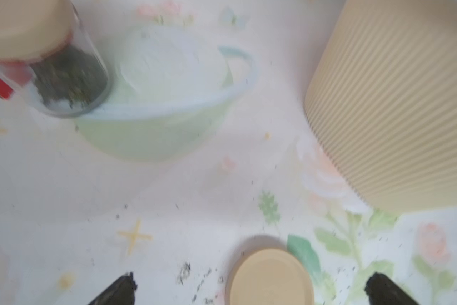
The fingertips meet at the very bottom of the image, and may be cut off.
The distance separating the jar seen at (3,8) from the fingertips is 25.9 centimetres.
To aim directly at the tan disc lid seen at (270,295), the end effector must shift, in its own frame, down.
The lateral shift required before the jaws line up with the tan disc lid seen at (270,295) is 1.5 centimetres to the right.
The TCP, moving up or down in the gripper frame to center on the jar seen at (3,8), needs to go 9.8 centimetres up.
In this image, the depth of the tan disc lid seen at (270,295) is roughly 22.9 centimetres.
